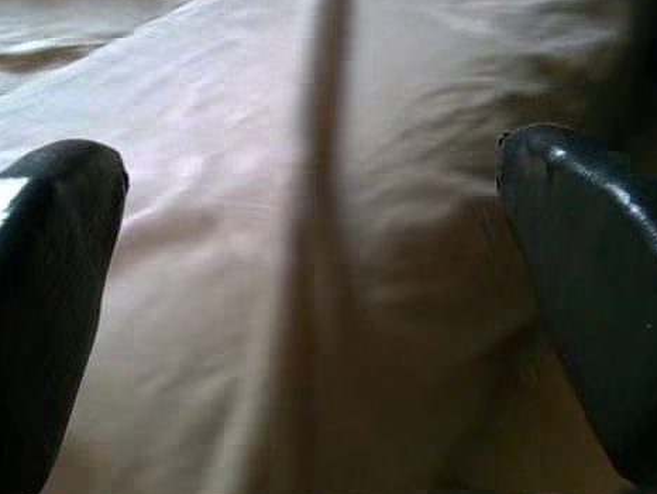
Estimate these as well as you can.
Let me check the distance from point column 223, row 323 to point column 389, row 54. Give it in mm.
Close to 214 mm.
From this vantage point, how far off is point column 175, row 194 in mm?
Roughly 247 mm.
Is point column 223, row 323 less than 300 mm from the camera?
Yes.
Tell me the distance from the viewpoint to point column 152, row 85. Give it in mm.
Somewhere near 358 mm.
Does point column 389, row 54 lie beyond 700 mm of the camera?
No.
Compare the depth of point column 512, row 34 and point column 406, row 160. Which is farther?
That would be point column 512, row 34.
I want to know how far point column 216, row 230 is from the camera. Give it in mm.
I'd estimate 227 mm.
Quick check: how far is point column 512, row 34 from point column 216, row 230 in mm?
My estimate is 231 mm.
